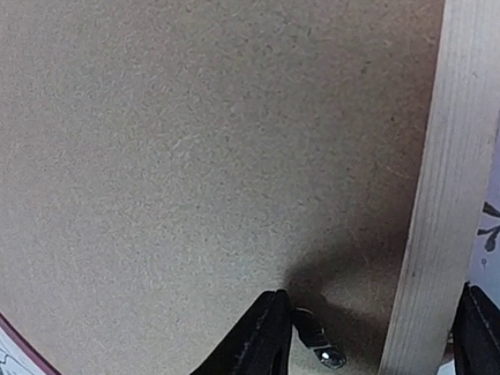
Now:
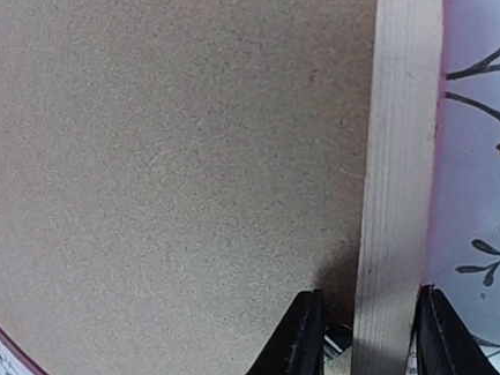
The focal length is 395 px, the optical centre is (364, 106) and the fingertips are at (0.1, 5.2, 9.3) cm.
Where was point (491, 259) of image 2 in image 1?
[494, 221]
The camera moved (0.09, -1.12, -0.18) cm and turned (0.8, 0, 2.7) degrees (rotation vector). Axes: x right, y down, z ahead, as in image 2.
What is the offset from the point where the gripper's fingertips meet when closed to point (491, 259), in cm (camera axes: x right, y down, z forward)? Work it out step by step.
Same point in image 1: (494, 221)
Lens distortion: too large to triangulate
Depth ≈ 9.5 cm
Right of the camera ≈ 3.3 cm
Down from the camera ≈ 4.0 cm
From the fingertips = (right, down, depth) - fingertips = (3.3, 4.0, 9.5) - (0.1, 5.2, 9.3) = (3.2, -1.2, 0.2) cm
Between the fingers? maybe
